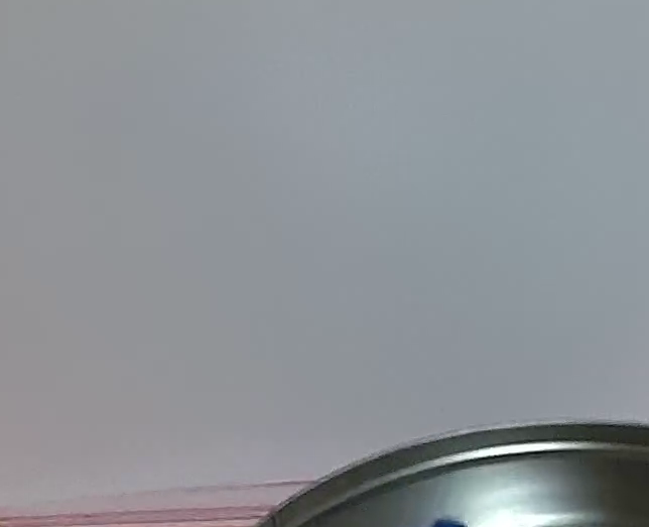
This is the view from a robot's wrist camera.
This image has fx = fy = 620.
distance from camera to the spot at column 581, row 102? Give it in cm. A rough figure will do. The spot at column 581, row 102 sits 33 cm from the camera.
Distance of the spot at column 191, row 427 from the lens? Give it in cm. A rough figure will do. The range from the camera to the spot at column 191, row 427 is 39 cm.
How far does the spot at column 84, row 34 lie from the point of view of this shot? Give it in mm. The spot at column 84, row 34 appears at a camera distance of 345 mm.
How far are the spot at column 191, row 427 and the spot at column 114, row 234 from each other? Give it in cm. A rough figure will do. Straight-line distance, the spot at column 191, row 427 to the spot at column 114, row 234: 13 cm.
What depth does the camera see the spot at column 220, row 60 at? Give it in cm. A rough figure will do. The range from the camera to the spot at column 220, row 60 is 34 cm.
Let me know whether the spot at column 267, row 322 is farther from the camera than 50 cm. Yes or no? No
